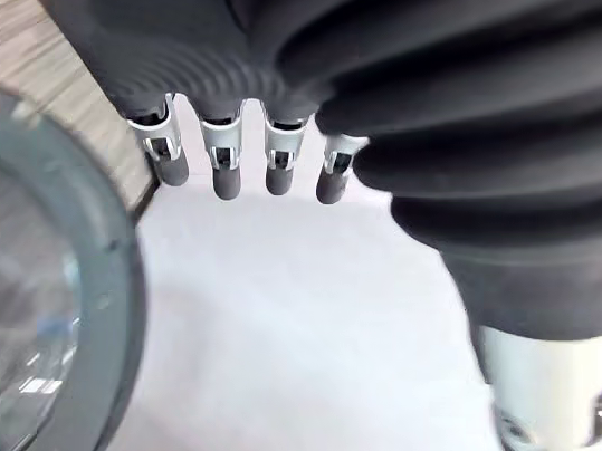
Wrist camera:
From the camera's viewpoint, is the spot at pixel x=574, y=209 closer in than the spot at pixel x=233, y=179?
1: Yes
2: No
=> 1
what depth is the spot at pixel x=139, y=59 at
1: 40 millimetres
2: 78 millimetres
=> 2
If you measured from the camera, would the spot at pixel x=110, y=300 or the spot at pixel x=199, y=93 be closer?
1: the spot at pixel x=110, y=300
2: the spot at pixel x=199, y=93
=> 2
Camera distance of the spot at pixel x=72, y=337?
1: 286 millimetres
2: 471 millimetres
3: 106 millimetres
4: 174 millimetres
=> 1
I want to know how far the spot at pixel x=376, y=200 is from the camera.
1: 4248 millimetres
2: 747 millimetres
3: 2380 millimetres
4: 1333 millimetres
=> 4
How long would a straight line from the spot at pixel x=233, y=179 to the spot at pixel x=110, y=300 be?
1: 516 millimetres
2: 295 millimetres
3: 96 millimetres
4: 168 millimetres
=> 4
